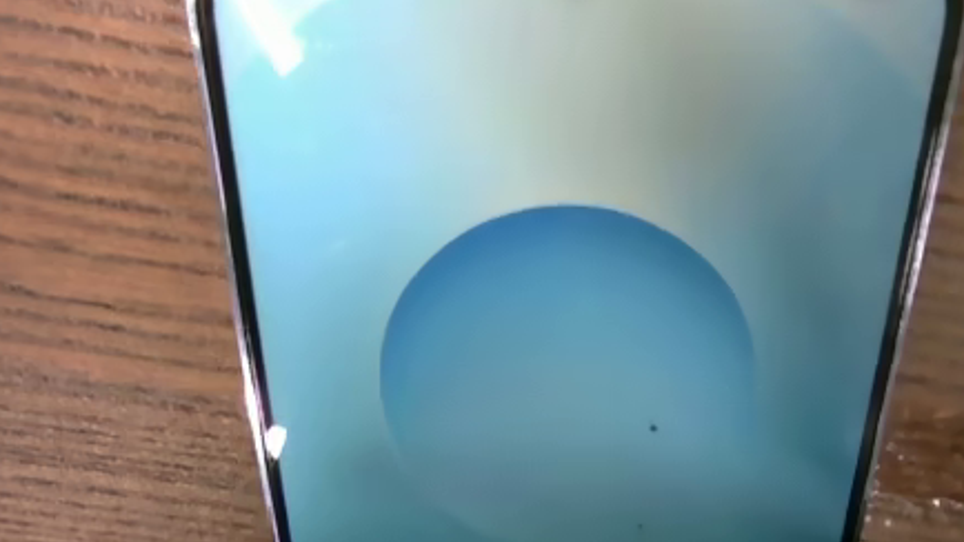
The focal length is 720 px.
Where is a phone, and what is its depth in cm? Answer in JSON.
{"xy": [580, 141], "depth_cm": 6.8}
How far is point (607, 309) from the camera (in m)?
0.074
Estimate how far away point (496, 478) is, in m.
0.080
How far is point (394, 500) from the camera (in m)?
0.081
